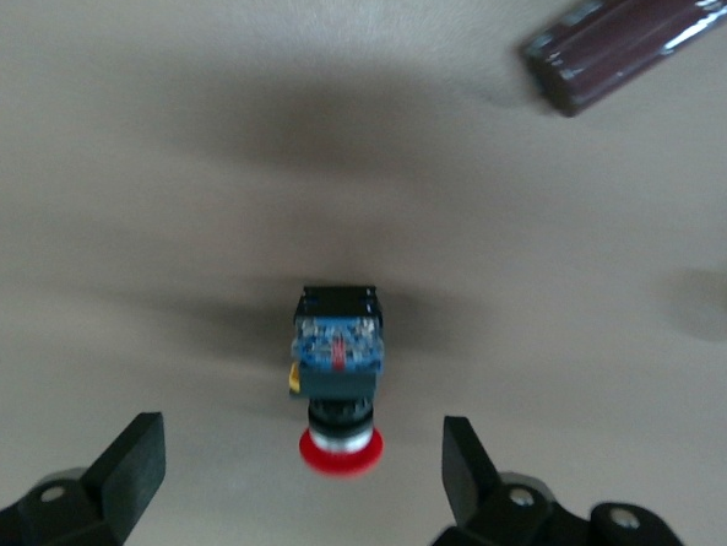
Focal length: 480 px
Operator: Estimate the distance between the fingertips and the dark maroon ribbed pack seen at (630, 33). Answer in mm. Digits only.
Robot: 164
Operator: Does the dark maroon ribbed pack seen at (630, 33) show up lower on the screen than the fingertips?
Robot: no
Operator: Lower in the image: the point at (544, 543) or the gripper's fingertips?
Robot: the point at (544, 543)
